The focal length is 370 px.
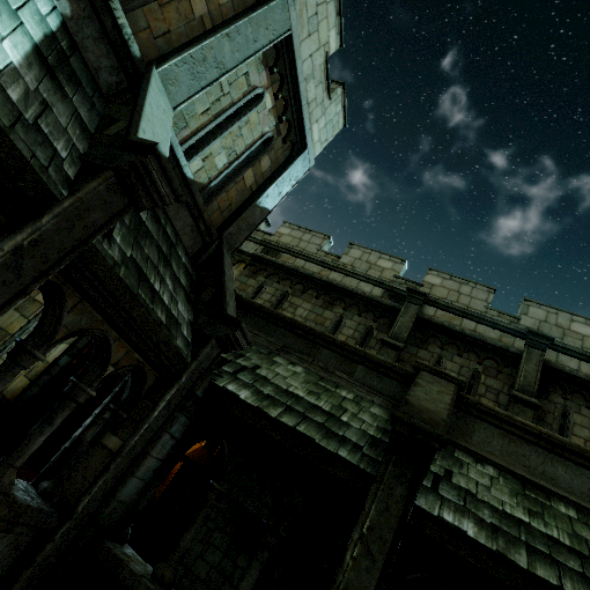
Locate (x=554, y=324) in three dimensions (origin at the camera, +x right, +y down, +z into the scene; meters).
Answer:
(7.58, 0.84, 10.59)

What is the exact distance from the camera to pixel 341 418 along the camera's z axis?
6.09 metres

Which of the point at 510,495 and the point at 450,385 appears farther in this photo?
the point at 450,385

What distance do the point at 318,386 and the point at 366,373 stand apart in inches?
47.5

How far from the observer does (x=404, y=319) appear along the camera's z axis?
11363 mm

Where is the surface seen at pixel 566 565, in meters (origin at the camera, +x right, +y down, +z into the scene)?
(3.28, 3.24, 4.58)

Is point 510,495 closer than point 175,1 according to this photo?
No

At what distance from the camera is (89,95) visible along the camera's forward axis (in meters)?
4.22

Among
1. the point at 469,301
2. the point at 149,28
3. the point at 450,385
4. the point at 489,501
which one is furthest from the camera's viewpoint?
the point at 469,301

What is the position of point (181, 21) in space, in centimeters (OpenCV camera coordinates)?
(-167, -404, 526)

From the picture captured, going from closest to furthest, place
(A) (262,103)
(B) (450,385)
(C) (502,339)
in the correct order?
(B) (450,385)
(A) (262,103)
(C) (502,339)

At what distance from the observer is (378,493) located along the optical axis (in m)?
4.78

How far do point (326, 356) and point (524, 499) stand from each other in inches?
155

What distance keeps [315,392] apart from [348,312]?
584 cm

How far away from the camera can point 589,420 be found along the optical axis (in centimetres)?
920

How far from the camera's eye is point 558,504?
18.0 feet

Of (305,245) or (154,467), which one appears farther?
(305,245)

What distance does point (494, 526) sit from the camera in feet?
16.0

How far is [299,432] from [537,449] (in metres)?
4.08

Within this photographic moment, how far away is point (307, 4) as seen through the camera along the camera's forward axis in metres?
7.07

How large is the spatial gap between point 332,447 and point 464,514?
1.87 m

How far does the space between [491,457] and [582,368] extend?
5771 millimetres

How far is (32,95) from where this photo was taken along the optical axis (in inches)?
127
